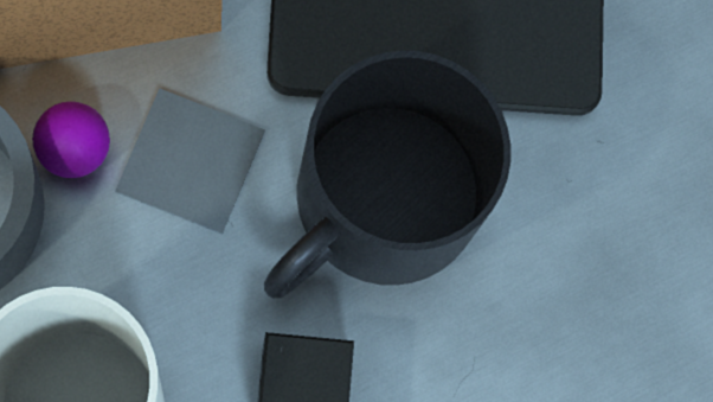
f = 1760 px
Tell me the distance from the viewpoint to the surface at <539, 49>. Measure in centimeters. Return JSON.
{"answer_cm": 82.4}
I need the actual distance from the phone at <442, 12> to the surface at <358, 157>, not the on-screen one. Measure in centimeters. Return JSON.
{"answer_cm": 8.0}
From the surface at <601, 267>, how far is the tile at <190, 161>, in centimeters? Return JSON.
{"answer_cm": 19.5}
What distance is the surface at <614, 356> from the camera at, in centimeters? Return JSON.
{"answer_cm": 80.3}
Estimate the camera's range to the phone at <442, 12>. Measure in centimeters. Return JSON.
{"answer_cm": 82.4}
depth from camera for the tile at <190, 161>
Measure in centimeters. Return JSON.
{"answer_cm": 80.4}
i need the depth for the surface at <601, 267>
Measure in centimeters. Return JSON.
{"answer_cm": 81.2}
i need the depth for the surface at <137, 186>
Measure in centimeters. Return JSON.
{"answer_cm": 79.9}
